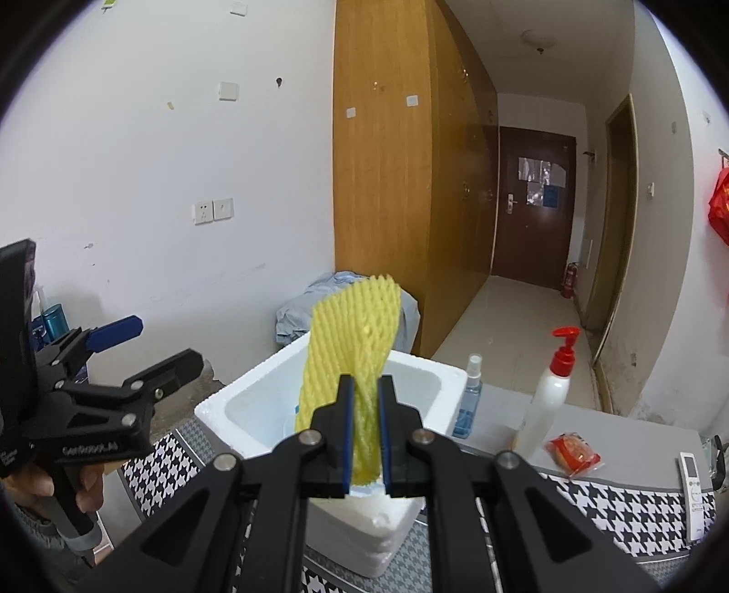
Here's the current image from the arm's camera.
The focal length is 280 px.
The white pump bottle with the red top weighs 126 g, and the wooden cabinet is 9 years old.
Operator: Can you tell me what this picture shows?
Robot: A gripper holds a yellow cloth over a white foam box on a table with a black-and-white patterned cover, with bottles nearby, a tall wooden cabinet and a hallway behind, and another gripper held by a hand at the left.
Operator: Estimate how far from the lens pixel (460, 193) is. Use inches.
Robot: Looks like 64.6 in.
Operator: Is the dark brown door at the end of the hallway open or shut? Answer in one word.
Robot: Shut
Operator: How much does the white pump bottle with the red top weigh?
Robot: The white pump bottle with the red top weighs 126 g.
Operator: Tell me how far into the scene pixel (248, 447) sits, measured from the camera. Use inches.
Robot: Its depth is about 6.4 in.
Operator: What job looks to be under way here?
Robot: A gripper seems to be putting a yellow cloth into a white box or taking it out.
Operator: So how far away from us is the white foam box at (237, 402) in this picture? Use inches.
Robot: Looks like 8.4 in.
